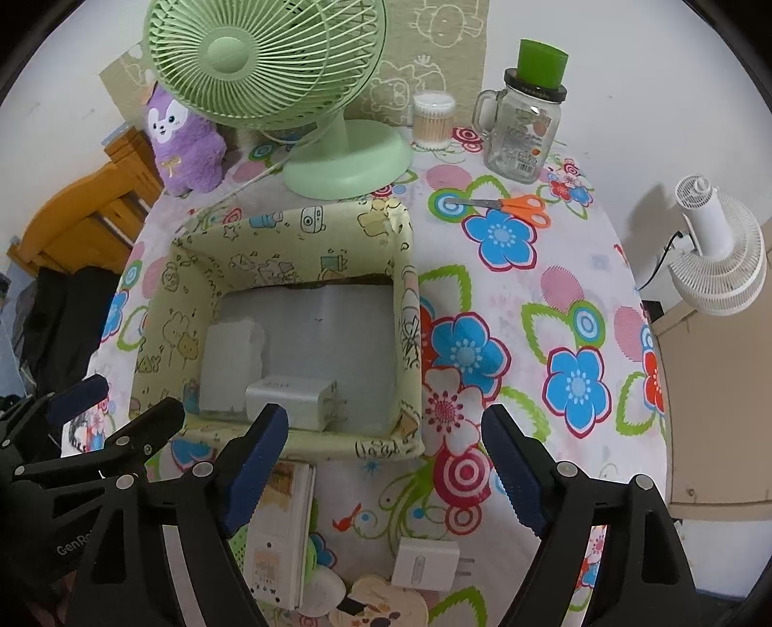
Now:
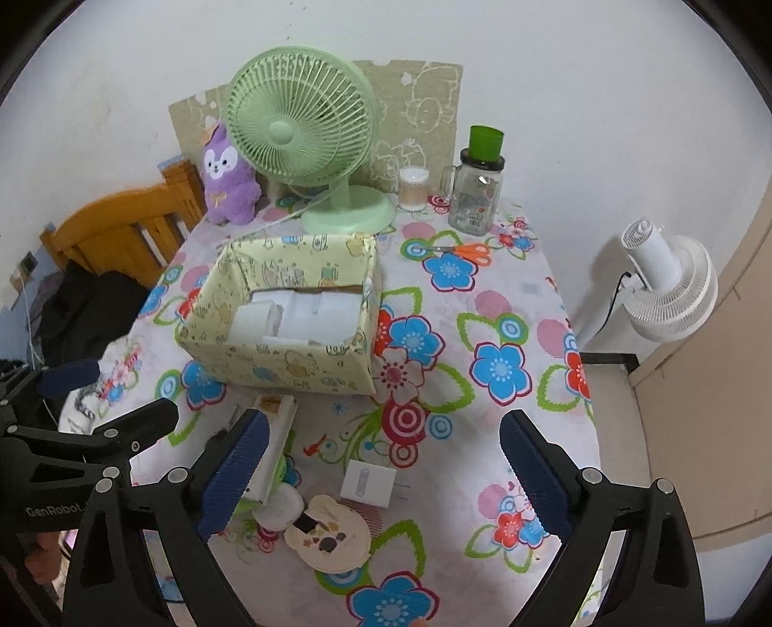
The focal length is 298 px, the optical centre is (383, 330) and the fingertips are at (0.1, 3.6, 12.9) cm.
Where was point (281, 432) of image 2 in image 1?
[302, 512]
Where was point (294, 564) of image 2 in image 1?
out of view
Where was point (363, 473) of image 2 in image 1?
[418, 561]
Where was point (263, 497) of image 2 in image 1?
[298, 601]
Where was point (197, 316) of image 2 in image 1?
[146, 372]
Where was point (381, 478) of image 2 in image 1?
[440, 562]
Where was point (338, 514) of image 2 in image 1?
[389, 595]
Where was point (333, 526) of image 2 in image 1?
[384, 607]
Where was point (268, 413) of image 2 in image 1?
[278, 492]
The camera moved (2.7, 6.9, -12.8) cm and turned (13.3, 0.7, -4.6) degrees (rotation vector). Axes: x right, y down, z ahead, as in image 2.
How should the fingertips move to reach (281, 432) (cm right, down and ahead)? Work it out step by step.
In image 1: (302, 512)
Lens distortion: too large to triangulate
Depth by eye: about 26.7 cm
Right of the camera: about -10.1 cm
Down from the camera: about 10.1 cm
Offset = (right, down, depth) - fingertips = (-10.1, 10.1, 26.7) - (0.1, 3.6, 12.9) = (-10.2, 6.5, 13.8) cm
If I closed now, would that point be between the fingertips? no
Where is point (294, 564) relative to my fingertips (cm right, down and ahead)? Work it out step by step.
In image 1: out of view, so can't triangulate
Depth by eye: about 21.4 cm
Right of the camera: about -8.7 cm
Down from the camera: about 22.8 cm
Offset = (right, down, depth) - fingertips = (-8.7, 22.8, 21.4) - (0.1, 3.6, 12.9) = (-8.8, 19.2, 8.5) cm
If I closed now, would that point be between the fingertips? no
